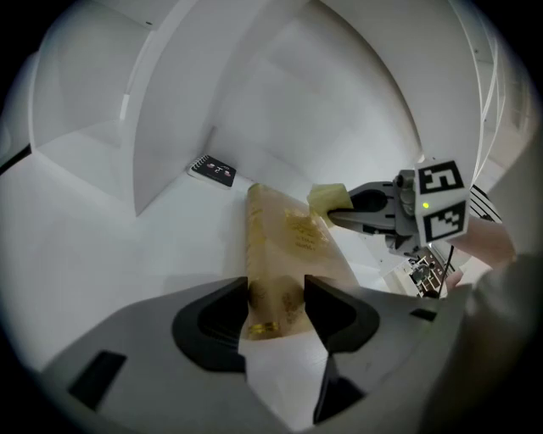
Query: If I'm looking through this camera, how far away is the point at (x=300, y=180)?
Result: 36.2 centimeters
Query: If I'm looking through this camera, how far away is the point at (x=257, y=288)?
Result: 10.9 centimeters
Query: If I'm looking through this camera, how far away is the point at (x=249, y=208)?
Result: 18.3 centimeters
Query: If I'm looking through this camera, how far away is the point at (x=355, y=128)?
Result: 29.0 centimeters
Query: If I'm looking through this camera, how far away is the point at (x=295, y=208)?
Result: 21.9 centimeters
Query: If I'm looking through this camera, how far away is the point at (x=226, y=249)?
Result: 14.3 centimeters
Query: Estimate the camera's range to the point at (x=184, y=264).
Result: 10.3 centimeters
